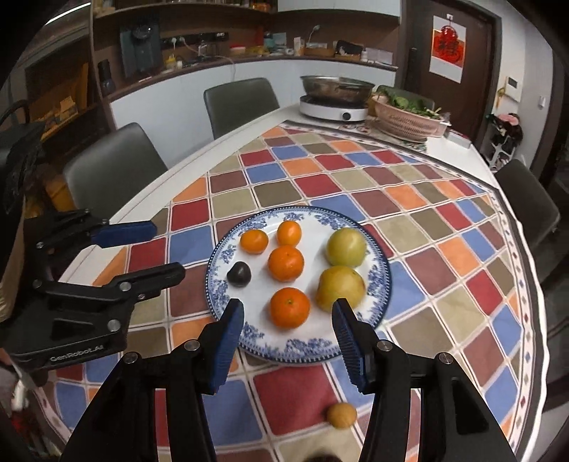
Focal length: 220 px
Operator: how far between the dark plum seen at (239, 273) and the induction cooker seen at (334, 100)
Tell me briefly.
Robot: It's about 25.2 in.
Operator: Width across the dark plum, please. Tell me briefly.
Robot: About 1.0 in, judging by the image.
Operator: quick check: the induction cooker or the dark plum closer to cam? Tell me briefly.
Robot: It's the dark plum.
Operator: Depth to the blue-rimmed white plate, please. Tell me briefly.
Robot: Estimated at 10.3 in.
